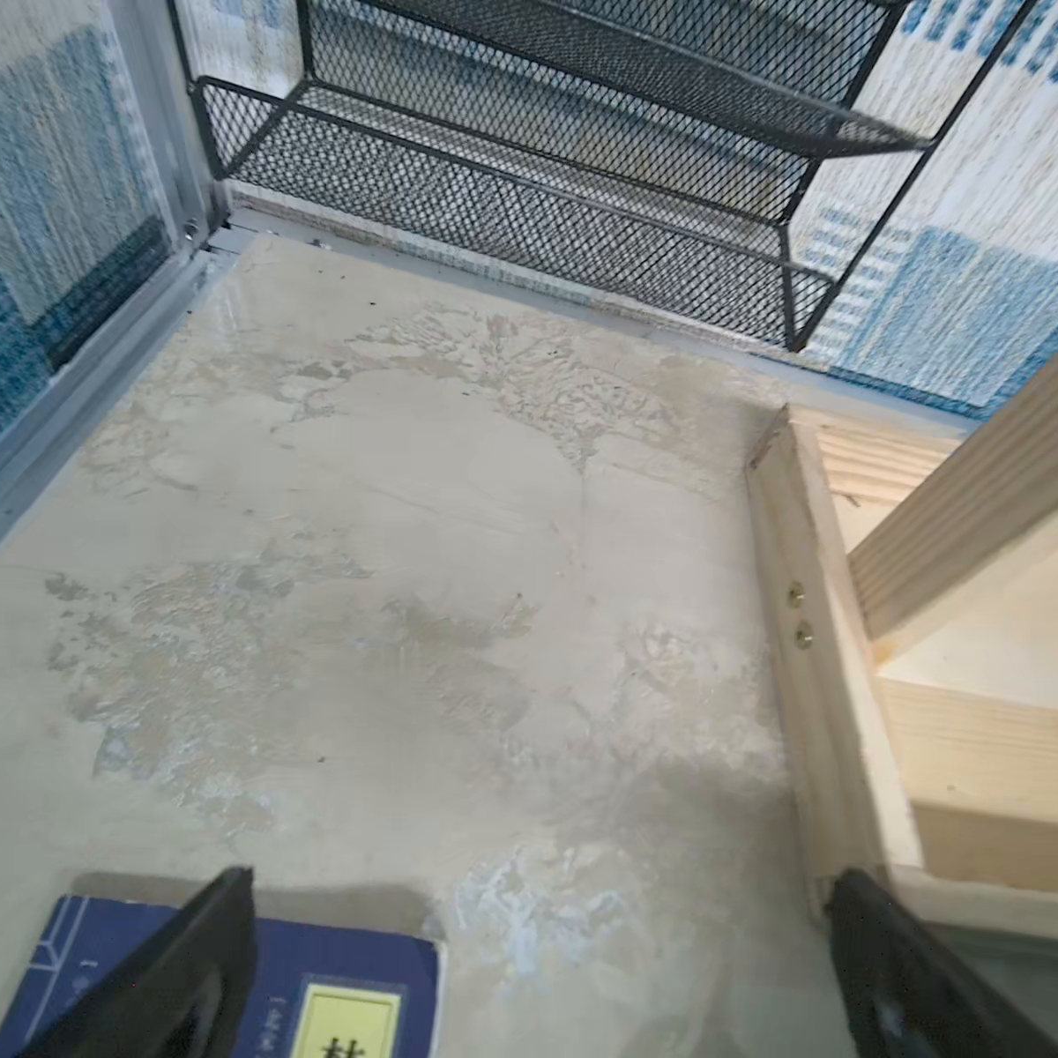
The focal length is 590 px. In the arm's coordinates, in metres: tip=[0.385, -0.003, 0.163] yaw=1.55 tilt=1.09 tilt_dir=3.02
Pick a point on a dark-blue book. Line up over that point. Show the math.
Dark-blue book: at (347, 986)
Spot straight below the gripper: (478, 910)
Error right in the picture ≈ -0.041 m
Error up in the picture ≈ -0.020 m
Picture right, in the arm's axes = (cos(yaw), sin(yaw)) = (cos(1.55), sin(1.55)) = (0.021, 1.000)
Picture up, in the arm's axes = (-sin(yaw), cos(yaw)) = (-1.000, 0.021)
Move = error right * picture right + error up * picture up = -0.041 * (0.021, 1.000) + (-0.020) * (-1.000, 0.021) = (0.019, -0.041) m
New position = tip + move = (0.385, -0.003) + (0.019, -0.041) = (0.404, -0.044) m
Length of the move = sqrt(0.019^2 + (-0.041)^2) = 0.045 m
Already lined up (within 0.02 m)? 0.045 >= 0.02, so no
